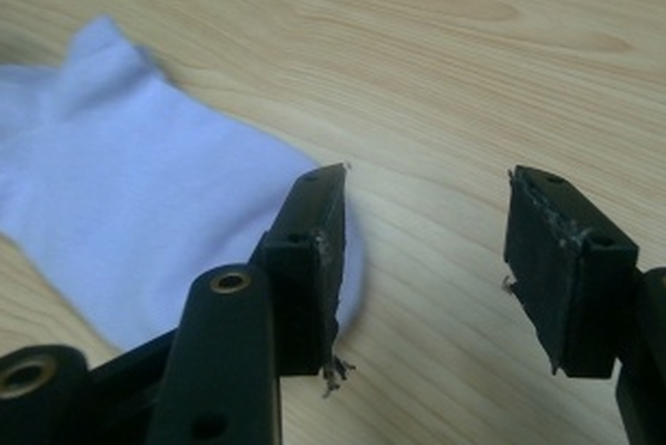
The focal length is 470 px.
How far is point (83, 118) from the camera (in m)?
0.20
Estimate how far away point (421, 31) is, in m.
0.21
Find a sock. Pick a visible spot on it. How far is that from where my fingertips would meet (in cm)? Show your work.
Where the fingertips would meet: pixel (418, 211), depth: about 11.2 cm
Sock: pixel (131, 185), depth: about 17.8 cm
Ahead = object depth - fingertip depth = 17.8 - 11.2 = 6.6 cm
Right of the fingertips: about -10.4 cm
Down from the fingertips: about -0.6 cm
Total distance = sqrt(ahead^2 + right^2 + down^2) = sqrt(6.6^2 + (-10.4)^2 + (-0.6)^2) = 12.3 cm
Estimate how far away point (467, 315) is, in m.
0.14
